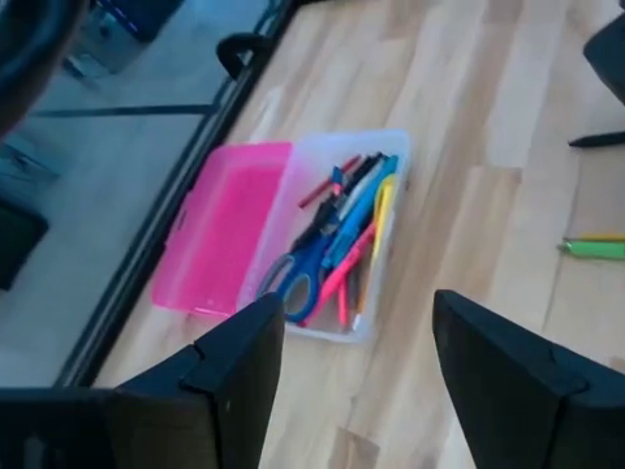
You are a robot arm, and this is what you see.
Query: Find the depth of the spot at pixel [90, 287].
Result: 215 cm
Query: does the camera sit more than 100 cm from the spot at pixel [193, 77]
Reply YES or NO.
Result: YES
Query: Using depth, how far is the spot at pixel [561, 270] from the spot at pixel [430, 203]?
Result: 13 cm
